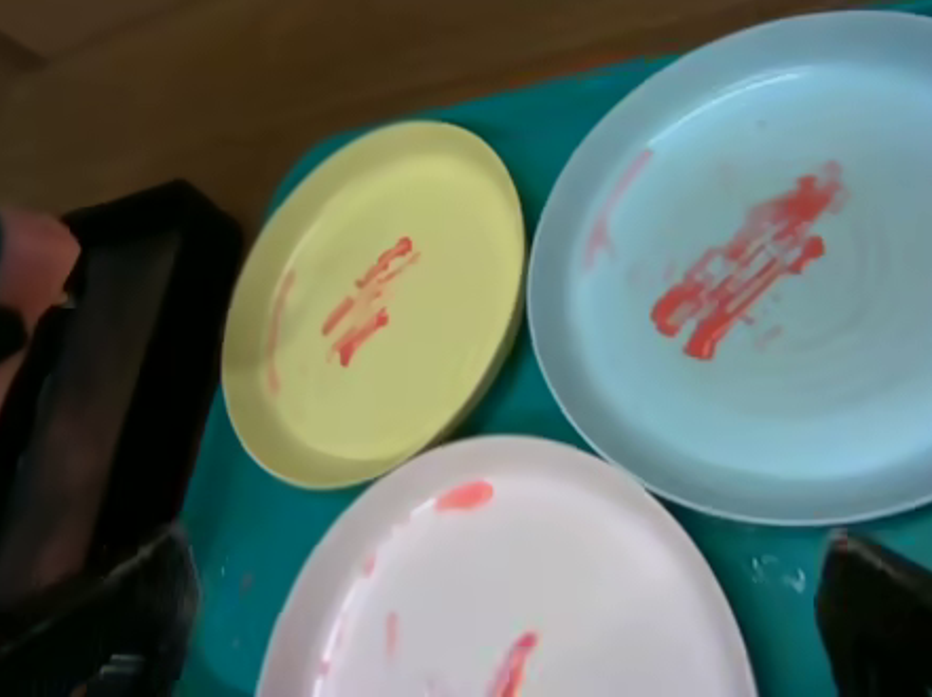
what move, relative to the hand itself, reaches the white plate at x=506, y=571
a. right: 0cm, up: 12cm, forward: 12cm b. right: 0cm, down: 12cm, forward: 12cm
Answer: b
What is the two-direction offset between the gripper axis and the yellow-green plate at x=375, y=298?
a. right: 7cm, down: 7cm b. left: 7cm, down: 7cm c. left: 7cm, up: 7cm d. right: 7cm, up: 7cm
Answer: b
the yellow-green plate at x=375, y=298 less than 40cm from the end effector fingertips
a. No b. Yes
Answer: b
